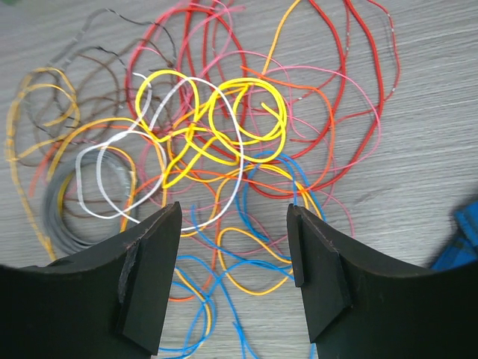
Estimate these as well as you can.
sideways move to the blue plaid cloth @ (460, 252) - Right by 173mm
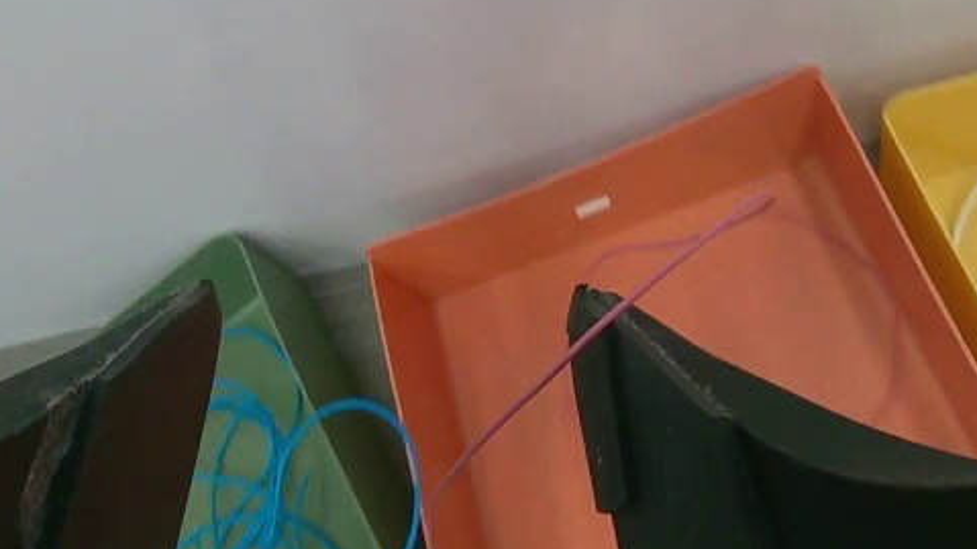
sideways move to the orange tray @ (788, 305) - Right by 148mm
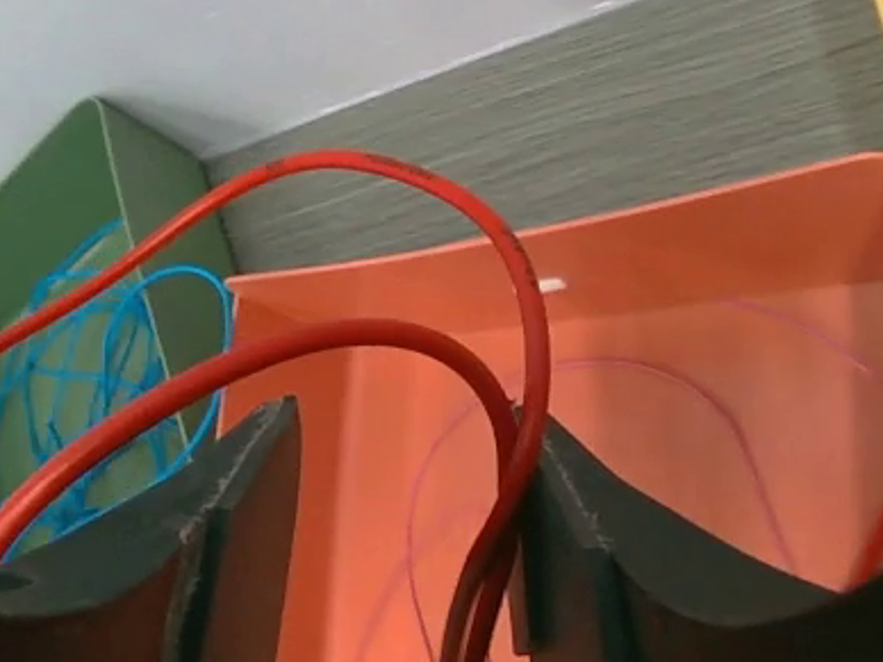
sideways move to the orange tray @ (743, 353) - Right by 91mm
